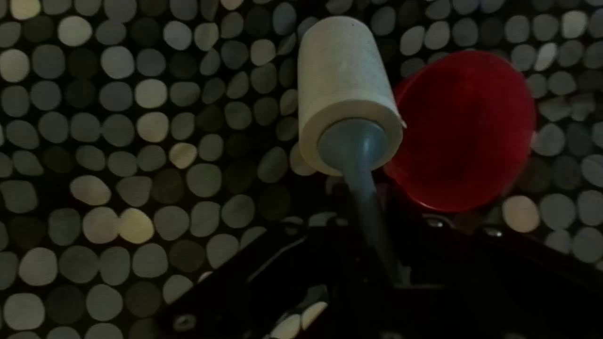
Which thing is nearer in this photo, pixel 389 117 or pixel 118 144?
pixel 389 117

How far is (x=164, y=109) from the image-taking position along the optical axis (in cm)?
26.7

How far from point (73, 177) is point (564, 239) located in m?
0.417

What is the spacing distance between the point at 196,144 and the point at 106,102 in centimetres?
7.1

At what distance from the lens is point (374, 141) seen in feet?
0.546

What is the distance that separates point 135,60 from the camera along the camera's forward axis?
0.862 feet

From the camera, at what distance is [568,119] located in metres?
0.305

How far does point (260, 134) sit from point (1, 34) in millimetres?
199

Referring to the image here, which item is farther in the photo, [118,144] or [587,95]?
[587,95]

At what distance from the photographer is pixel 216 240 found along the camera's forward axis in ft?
0.932

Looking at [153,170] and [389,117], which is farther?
[153,170]

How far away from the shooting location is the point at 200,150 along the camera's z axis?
10.87 inches

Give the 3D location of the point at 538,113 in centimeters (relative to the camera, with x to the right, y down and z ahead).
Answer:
(20.6, -5.0, 30.4)

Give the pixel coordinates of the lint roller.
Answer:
(346, 84)

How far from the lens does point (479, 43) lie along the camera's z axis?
0.290m

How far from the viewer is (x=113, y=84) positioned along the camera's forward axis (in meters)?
0.260

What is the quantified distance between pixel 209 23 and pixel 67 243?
0.206 meters

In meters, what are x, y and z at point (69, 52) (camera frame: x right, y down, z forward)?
(-0.174, -0.088, 0.256)
